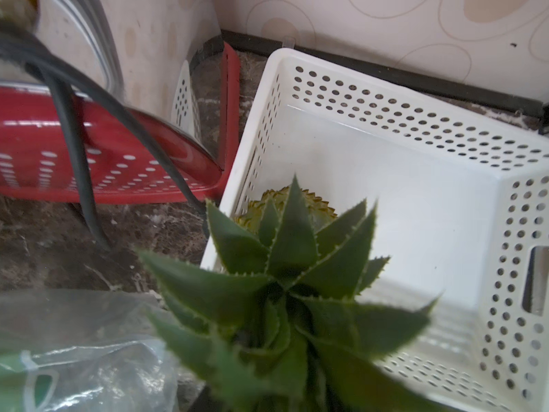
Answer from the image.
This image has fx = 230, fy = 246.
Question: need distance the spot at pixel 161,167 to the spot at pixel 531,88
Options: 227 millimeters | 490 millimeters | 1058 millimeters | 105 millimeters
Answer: 490 millimeters

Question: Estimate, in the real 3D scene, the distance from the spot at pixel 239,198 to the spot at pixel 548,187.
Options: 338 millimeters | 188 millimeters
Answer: 338 millimeters

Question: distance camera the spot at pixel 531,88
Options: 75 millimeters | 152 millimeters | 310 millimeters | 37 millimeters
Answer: 310 millimeters

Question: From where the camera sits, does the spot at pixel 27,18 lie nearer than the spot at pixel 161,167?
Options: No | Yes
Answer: Yes

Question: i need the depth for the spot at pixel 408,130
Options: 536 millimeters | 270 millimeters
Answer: 270 millimeters

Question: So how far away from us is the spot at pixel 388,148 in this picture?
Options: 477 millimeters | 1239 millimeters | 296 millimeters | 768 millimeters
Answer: 296 millimeters

